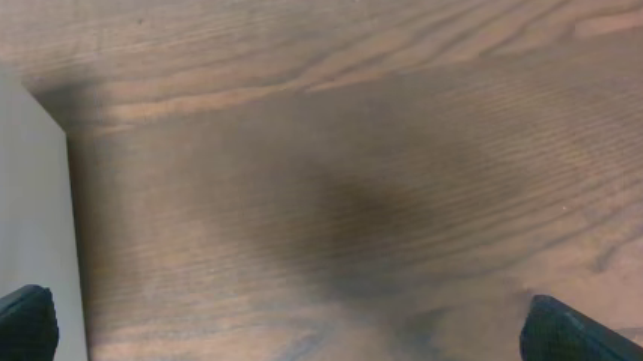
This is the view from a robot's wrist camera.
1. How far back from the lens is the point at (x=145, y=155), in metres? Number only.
0.364
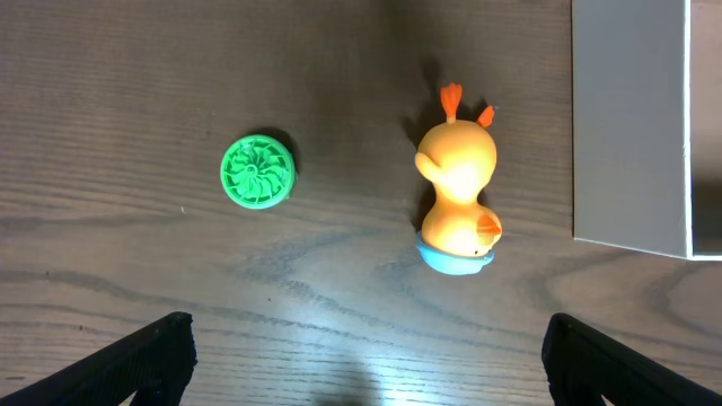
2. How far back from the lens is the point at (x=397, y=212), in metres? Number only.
0.282
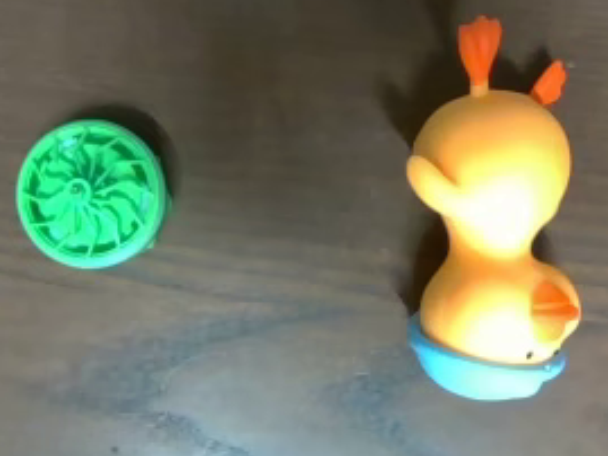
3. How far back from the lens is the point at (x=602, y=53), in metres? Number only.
0.285
